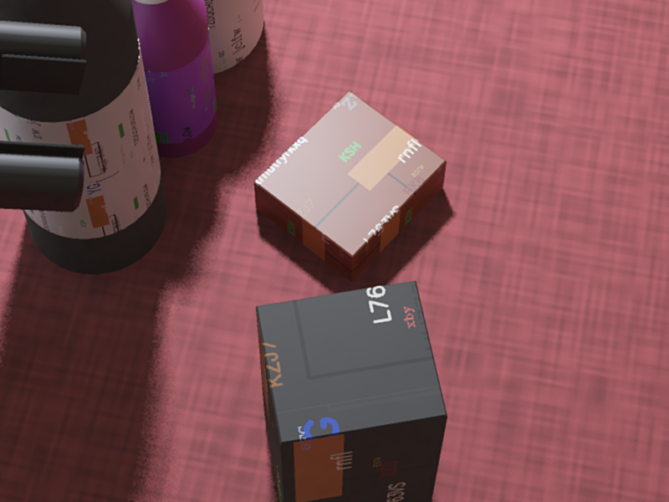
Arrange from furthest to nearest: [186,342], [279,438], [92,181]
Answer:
[186,342], [92,181], [279,438]

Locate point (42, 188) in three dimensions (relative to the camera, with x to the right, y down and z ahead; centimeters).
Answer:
(-8.5, -1.8, 45.7)

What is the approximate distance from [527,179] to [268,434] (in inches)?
8.38

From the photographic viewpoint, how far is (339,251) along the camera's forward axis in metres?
0.83

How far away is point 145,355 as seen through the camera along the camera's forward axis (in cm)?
82.8

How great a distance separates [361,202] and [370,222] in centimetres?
1.3

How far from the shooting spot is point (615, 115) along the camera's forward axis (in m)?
0.90

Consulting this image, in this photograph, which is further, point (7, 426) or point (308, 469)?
point (7, 426)

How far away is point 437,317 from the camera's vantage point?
840 millimetres

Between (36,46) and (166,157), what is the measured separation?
416 millimetres

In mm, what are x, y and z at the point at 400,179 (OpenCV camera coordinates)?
(35, -38, 846)

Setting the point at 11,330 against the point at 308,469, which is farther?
the point at 11,330

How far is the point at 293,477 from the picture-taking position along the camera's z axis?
70.7 cm

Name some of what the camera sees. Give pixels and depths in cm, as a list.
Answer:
- box (349, 185): 84.4 cm

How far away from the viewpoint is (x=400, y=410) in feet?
2.22

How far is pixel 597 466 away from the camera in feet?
2.63

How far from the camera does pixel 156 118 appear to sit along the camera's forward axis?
850mm

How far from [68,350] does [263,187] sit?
0.13 meters
